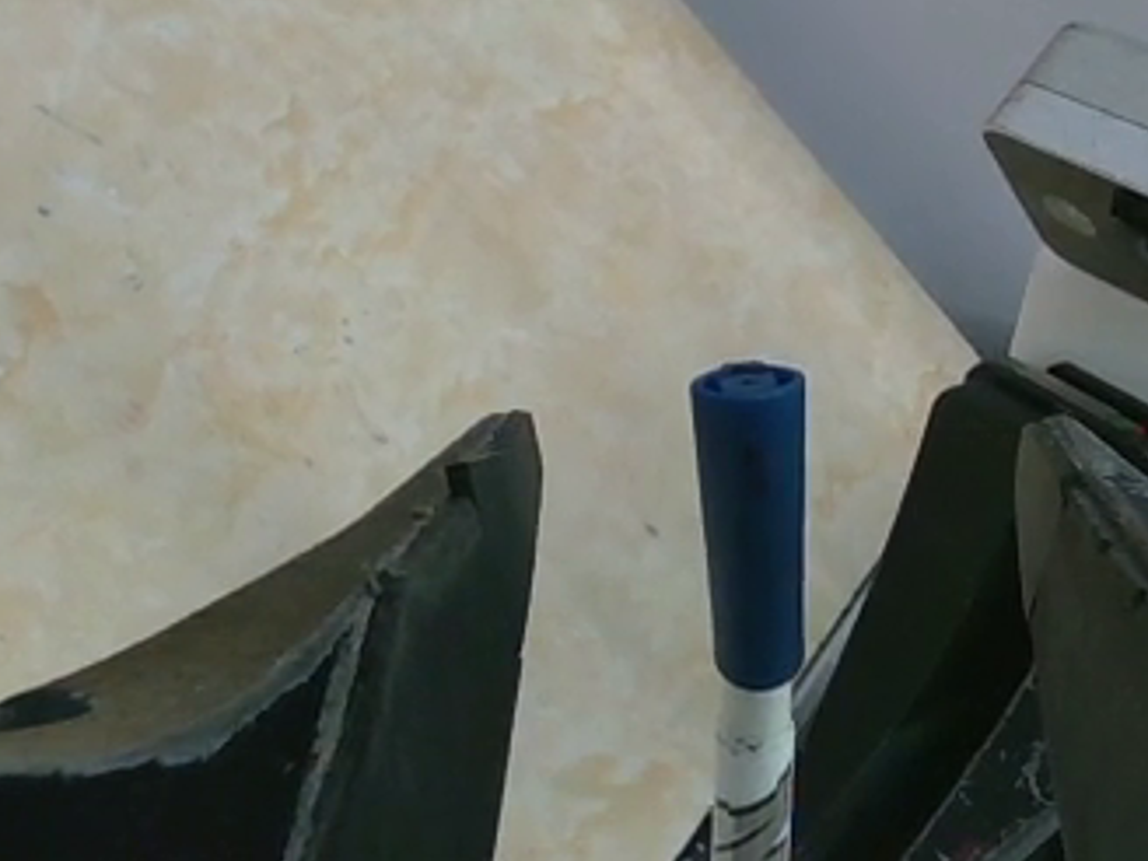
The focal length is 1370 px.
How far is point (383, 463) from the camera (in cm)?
48.2
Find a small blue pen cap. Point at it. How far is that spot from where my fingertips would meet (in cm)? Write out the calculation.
Where the fingertips would meet: pixel (783, 451), depth ~ 14.9 cm
Small blue pen cap: pixel (743, 404), depth ~ 13.6 cm
Forward = object depth - fingertip depth = 13.6 - 14.9 = -1.3 cm
Right of the fingertips ~ -0.4 cm
Down from the fingertips ~ -0.6 cm
Straight-line distance = sqrt(forward**2 + right**2 + down**2) = sqrt((-1.3)**2 + (-0.4)**2 + (-0.6)**2) = 1.5 cm
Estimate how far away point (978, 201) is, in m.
0.798
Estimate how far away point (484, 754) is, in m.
0.122
